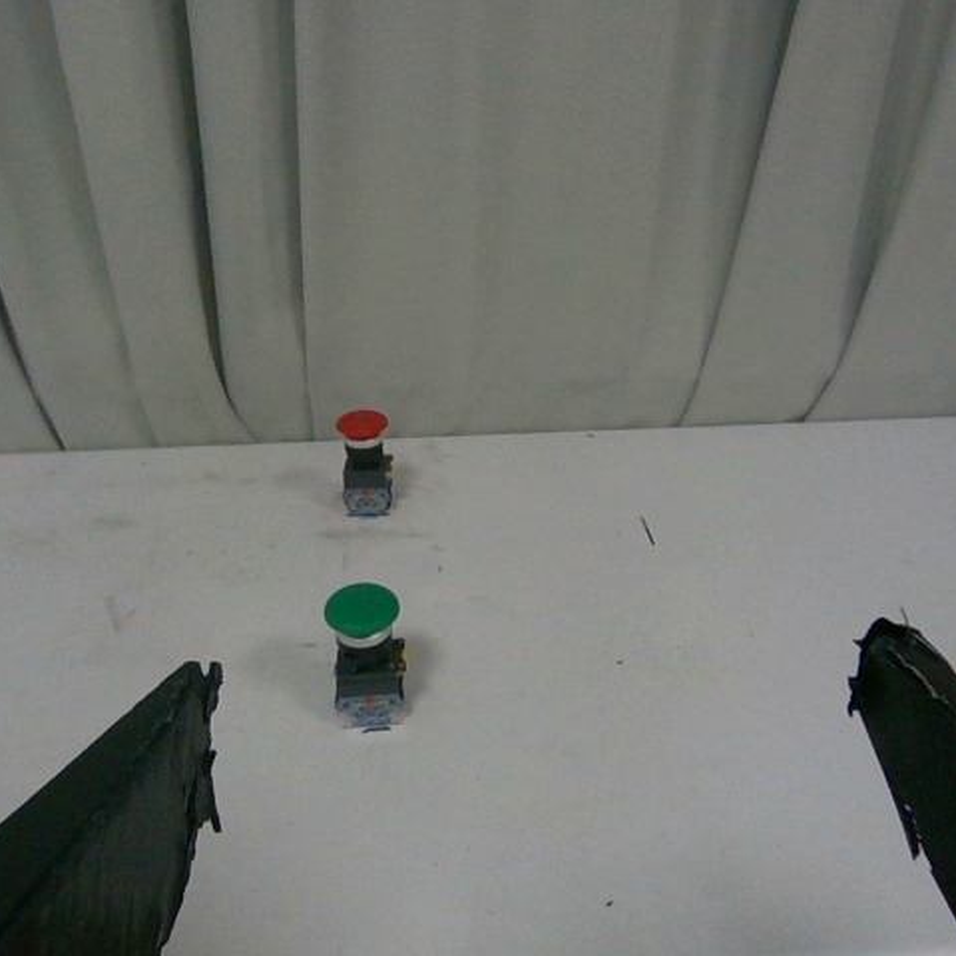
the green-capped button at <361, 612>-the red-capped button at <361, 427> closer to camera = green-capped button
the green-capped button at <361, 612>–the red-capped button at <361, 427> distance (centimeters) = 21.4
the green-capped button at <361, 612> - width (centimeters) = 3.7
